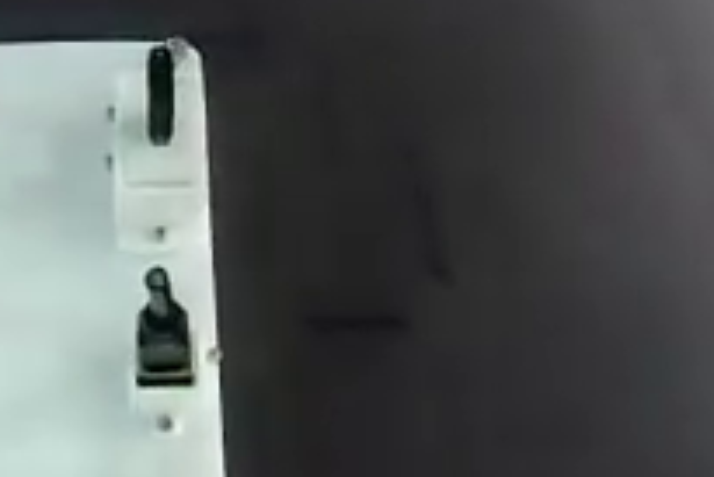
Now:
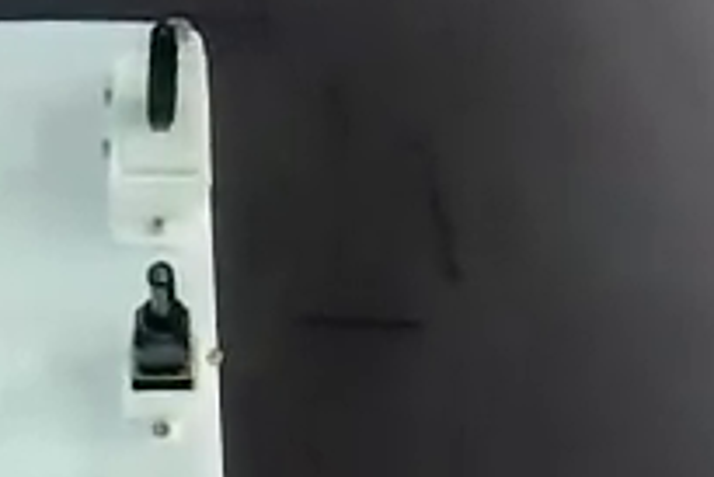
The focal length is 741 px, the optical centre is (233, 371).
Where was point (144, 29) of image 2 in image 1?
[143, 49]
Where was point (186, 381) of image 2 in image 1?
[187, 378]
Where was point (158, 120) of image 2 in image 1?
[158, 135]
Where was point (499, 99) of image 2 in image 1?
[488, 105]
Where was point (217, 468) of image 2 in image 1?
[219, 459]
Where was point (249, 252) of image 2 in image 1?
[247, 258]
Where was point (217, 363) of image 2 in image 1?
[217, 361]
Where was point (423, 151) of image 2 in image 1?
[413, 158]
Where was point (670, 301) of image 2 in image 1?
[657, 296]
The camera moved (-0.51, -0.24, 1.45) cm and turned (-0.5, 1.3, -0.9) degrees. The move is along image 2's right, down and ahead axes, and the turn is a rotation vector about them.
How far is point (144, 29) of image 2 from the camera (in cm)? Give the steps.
Match in image 1: (143, 49)
Lens distortion: too large to triangulate
Estimated depth ≈ 24.6 cm
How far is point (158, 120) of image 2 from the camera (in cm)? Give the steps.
Match in image 1: (158, 135)
Lens distortion: too large to triangulate
Estimated depth ≈ 20.4 cm
